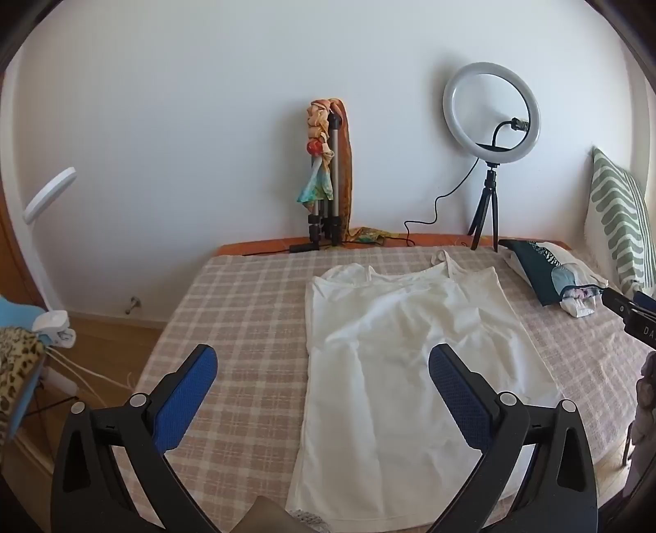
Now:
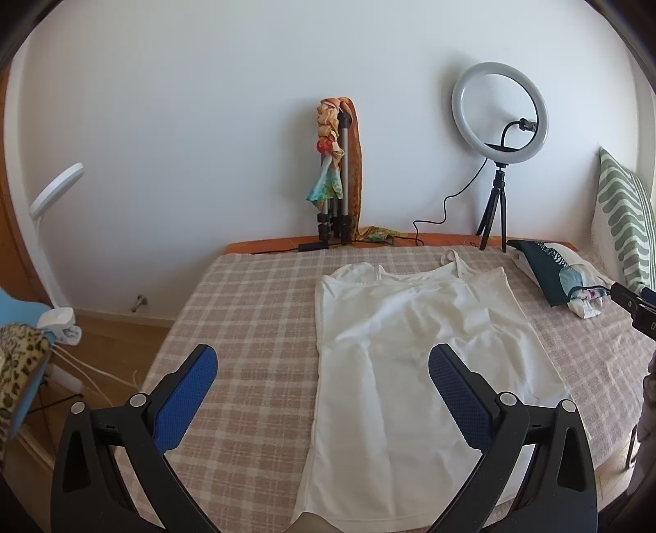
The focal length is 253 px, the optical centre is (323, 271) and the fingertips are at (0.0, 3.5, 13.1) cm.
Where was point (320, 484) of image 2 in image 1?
[310, 484]
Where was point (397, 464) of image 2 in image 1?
[386, 464]
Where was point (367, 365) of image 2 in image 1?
[356, 366]
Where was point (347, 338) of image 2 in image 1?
[337, 339]
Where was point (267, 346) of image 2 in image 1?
[257, 347]
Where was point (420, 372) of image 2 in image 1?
[410, 372]
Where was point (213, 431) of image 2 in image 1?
[205, 432]
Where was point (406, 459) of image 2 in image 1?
[395, 460]
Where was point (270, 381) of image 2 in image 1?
[260, 382]
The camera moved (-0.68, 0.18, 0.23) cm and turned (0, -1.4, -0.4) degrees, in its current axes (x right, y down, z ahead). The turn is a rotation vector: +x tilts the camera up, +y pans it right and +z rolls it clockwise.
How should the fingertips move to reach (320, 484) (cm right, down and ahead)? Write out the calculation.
Match in image 1: (310, 484)
Lens distortion: too large to triangulate
Estimated depth ≈ 18.0 cm
Right of the camera ≈ -0.3 cm
Down from the camera ≈ 20.7 cm
From the fingertips = (right, down, depth) - fingertips = (-0.3, 20.7, 18.0) - (0.0, 3.5, 13.1) = (-0.3, 17.2, 4.9) cm
Would the fingertips close on that exact spot? no
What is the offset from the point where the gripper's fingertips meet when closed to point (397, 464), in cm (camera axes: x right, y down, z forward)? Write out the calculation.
Match in image 1: (386, 464)
Lens distortion: too large to triangulate
Estimated depth ≈ 18.9 cm
Right of the camera ≈ 7.4 cm
Down from the camera ≈ 19.1 cm
From the fingertips = (right, down, depth) - fingertips = (7.4, 19.1, 18.9) - (0.0, 3.5, 13.1) = (7.4, 15.6, 5.8) cm
Would the fingertips close on that exact spot? no
